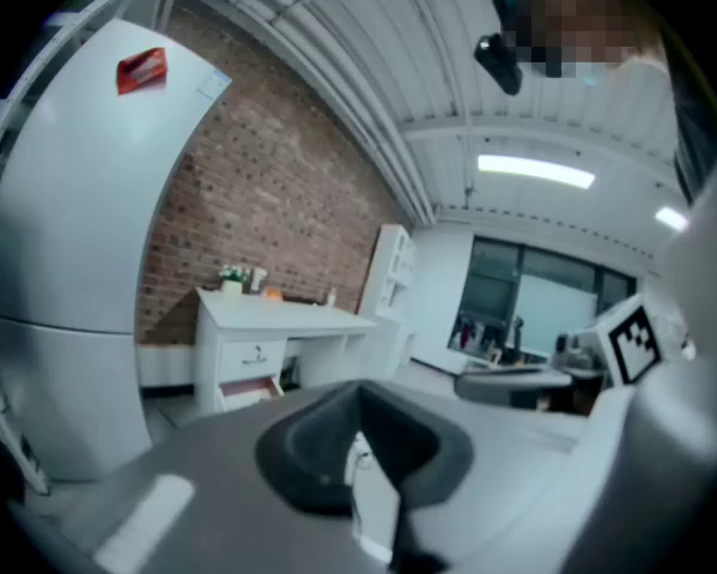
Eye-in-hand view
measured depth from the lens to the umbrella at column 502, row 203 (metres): No umbrella in view.
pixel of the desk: column 271, row 322
